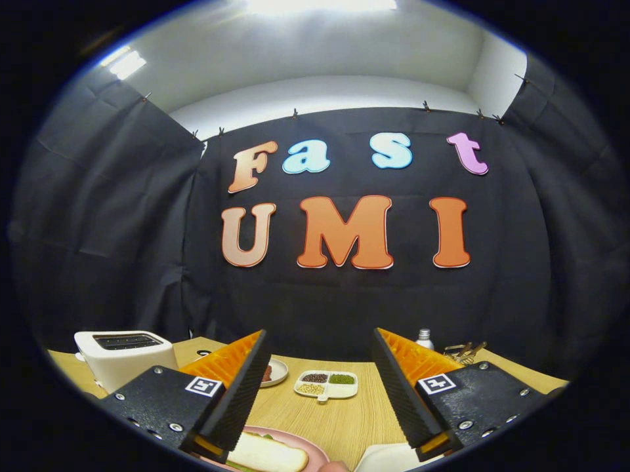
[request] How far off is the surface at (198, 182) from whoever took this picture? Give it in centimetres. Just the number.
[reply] 122.3
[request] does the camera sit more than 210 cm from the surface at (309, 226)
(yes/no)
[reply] no
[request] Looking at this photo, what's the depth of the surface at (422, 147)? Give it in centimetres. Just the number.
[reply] 83.7
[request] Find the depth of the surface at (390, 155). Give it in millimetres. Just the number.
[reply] 870
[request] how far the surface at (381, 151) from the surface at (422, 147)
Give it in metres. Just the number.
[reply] 0.205
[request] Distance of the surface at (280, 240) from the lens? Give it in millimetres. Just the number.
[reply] 906
